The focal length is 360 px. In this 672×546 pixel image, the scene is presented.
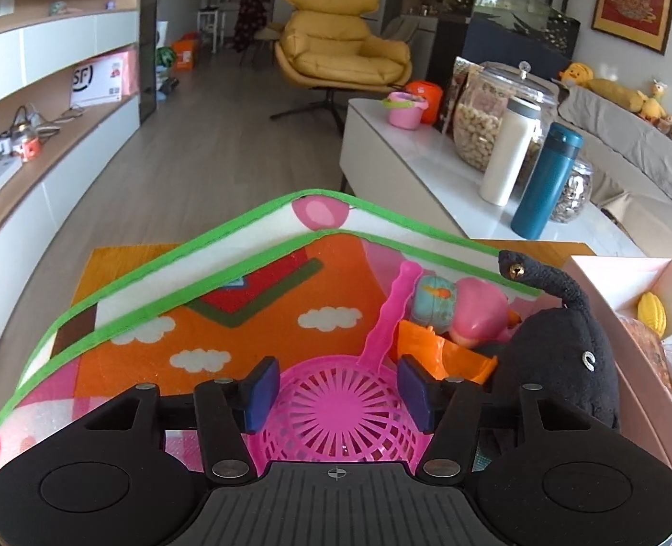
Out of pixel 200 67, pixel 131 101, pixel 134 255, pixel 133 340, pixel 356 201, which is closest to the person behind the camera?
pixel 133 340

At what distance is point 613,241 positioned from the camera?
2.211 feet

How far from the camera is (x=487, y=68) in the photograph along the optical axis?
0.731m

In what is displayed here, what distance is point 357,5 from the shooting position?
1.891 m

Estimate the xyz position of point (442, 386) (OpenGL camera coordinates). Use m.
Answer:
(0.032, -0.034, -0.100)

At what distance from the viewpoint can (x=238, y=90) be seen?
2.564m

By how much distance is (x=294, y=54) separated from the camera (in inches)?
61.99

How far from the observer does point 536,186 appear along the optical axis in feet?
1.759

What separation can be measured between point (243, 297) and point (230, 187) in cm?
123.4

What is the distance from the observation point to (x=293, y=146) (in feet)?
5.705

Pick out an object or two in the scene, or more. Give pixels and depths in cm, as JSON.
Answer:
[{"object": "pink strainer basket", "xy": [335, 412], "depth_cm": 13.0}, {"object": "play mat", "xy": [220, 325], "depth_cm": 19.4}, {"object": "orange scoop", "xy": [440, 352], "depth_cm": 15.8}, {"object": "black plush cat", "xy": [569, 360], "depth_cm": 12.6}, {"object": "small pink doll", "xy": [469, 311], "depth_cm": 19.5}]

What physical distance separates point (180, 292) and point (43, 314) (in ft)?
2.938

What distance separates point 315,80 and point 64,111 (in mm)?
1348

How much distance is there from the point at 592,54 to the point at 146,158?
115.25 inches

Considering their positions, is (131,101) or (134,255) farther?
(131,101)

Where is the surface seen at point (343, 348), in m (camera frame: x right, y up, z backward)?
(0.004, -0.042, -0.198)

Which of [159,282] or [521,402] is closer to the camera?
[521,402]

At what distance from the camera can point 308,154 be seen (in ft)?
5.479
